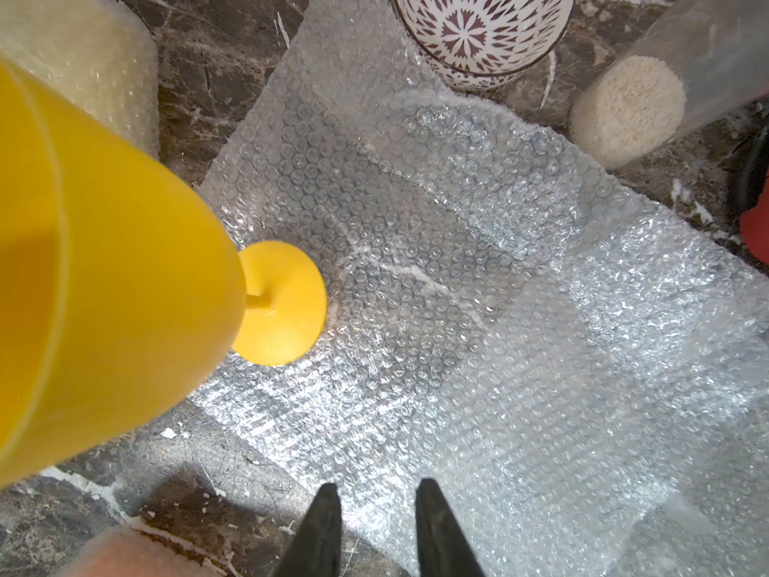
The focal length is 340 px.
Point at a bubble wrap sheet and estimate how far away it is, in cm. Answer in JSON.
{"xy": [554, 356], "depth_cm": 26.3}
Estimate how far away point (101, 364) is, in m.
0.061
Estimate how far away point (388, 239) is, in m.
0.264
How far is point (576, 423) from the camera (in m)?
0.263
